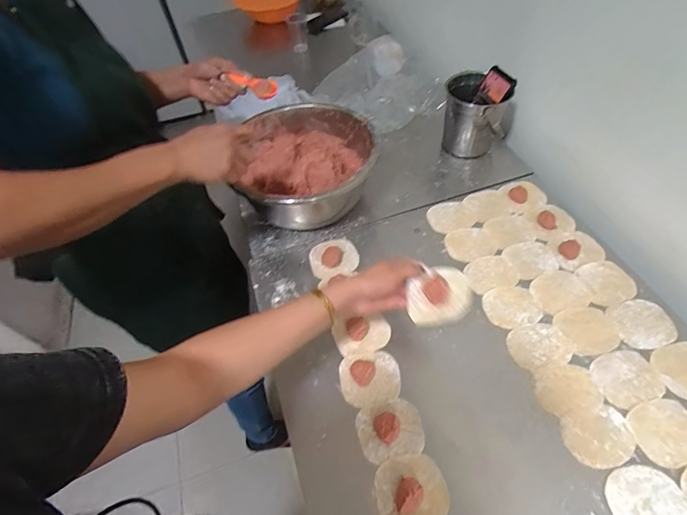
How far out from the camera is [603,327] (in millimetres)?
569

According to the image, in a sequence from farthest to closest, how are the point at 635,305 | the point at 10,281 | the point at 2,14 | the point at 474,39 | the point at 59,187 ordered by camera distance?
the point at 474,39
the point at 10,281
the point at 635,305
the point at 2,14
the point at 59,187

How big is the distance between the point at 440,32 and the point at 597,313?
76.8 cm

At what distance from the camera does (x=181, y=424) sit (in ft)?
1.167

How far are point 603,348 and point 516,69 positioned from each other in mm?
726

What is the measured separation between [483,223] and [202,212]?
51.1 centimetres

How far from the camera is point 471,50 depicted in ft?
3.120

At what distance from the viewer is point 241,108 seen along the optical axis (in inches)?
34.07

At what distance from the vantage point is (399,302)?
1.662ft

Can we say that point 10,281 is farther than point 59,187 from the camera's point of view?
Yes

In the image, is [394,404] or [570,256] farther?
[570,256]

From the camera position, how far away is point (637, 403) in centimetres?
50.1

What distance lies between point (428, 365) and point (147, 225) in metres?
0.510

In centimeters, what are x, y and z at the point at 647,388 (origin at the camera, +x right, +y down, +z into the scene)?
(41.2, 17.7, 51.1)

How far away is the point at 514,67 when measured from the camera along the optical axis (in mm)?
947

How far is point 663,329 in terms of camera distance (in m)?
0.560

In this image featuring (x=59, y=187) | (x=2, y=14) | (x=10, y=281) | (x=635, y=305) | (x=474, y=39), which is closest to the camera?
(x=59, y=187)

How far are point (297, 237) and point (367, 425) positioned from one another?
0.357m

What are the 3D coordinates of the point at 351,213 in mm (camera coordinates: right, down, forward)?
(15, -85, 727)

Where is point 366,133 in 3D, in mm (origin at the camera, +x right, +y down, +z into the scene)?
(45, -239, 726)

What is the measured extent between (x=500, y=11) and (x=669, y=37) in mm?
348

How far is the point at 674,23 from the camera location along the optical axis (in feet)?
2.546

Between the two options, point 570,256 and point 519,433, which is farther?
point 570,256
